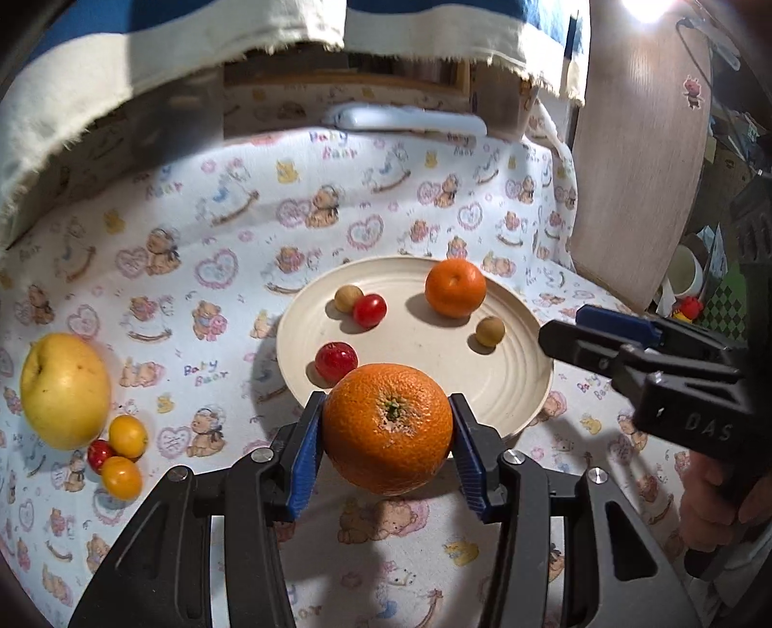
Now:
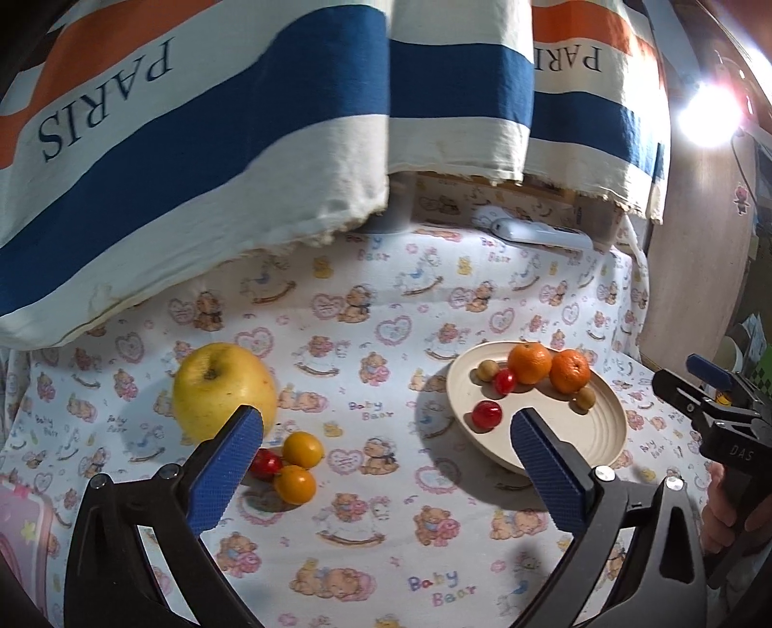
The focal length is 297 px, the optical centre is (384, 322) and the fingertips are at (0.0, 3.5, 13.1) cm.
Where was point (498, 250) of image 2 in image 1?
[336, 144]
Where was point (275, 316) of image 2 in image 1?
[90, 289]
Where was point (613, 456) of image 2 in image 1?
[535, 403]
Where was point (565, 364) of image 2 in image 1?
[443, 282]
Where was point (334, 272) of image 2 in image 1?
[126, 223]
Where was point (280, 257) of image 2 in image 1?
[74, 225]
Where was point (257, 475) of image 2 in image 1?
[96, 470]
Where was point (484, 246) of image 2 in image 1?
[314, 141]
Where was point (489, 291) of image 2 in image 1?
[335, 197]
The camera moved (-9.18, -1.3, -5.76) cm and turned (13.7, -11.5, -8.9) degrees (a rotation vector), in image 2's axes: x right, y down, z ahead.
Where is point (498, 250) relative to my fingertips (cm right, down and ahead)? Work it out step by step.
Same point in image 1: (336, 144)
Lens distortion: too large to triangulate
Depth by eye ≈ 27.7 cm
Right of the camera ≈ 11.5 cm
Down from the camera ≈ -7.2 cm
Offset = (right, down, depth) − fingertips = (11.5, -7.2, 27.7) − (0.0, 3.5, 13.1) = (11.5, -10.7, 14.6) cm
Between the fingers? no
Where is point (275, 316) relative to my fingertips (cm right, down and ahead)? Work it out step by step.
Same point in image 1: (90, 289)
Lens distortion: too large to triangulate
Depth by eye ≈ 24.0 cm
Right of the camera ≈ -9.2 cm
Down from the camera ≈ -0.5 cm
Offset = (right, down, depth) − fingertips = (-9.2, -0.5, 24.0) − (0.0, 3.5, 13.1) = (-9.2, -4.0, 10.9) cm
Between the fingers? no
